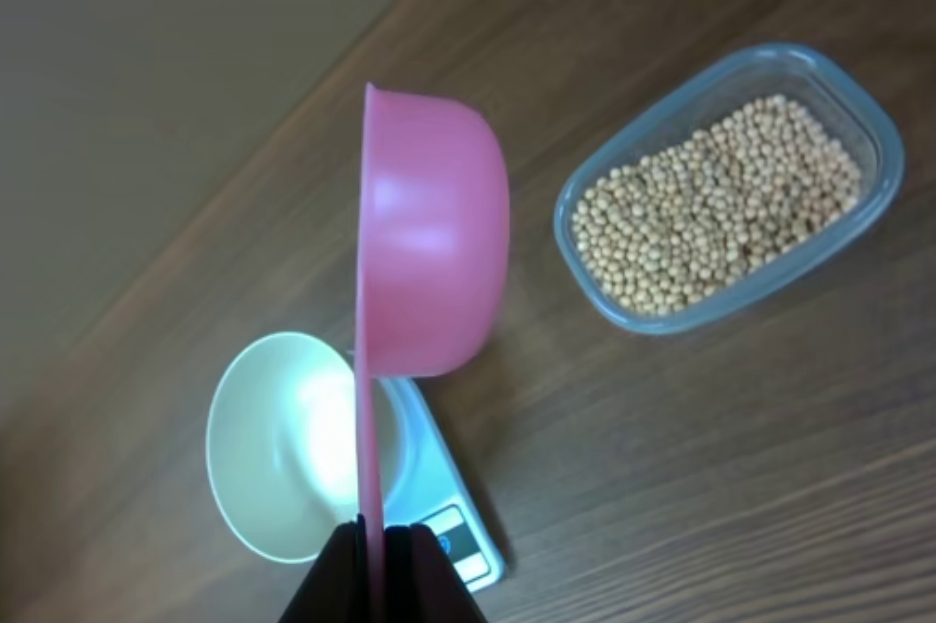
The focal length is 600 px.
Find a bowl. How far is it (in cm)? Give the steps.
Pixel: (764, 71)
Opposite edges: (667, 96), (787, 283)
Apparent size = sqrt((787 - 667)**2 + (283 - 96)**2) = 222 px
True size ~ 12.3 cm
Depth = focal length * true size / apparent size = 600 * 12.3 / 222 = 33.2 cm
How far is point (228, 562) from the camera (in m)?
0.608
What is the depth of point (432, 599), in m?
0.067
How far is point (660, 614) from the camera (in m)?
0.378
